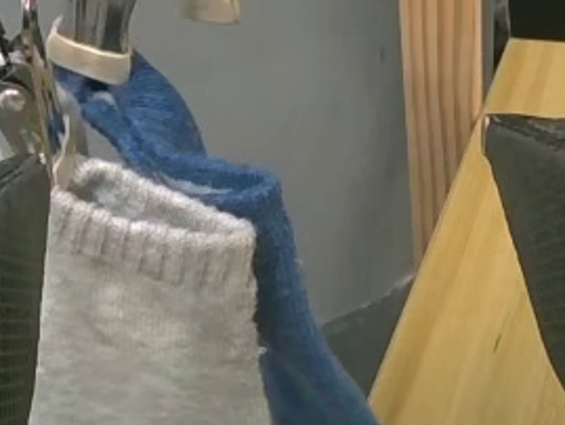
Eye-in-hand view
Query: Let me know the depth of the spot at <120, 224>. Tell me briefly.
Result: It's 18.2 centimeters away.
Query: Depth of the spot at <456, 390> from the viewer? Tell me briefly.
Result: The spot at <456, 390> sits about 35.4 centimeters away.
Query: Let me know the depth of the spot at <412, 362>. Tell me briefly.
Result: That's 36.6 centimeters.
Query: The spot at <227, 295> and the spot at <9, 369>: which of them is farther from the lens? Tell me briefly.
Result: My answer is the spot at <227, 295>.
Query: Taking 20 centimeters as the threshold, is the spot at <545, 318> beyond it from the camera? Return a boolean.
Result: False
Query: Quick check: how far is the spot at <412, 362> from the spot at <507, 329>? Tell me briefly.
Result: Looks like 4.5 centimeters.
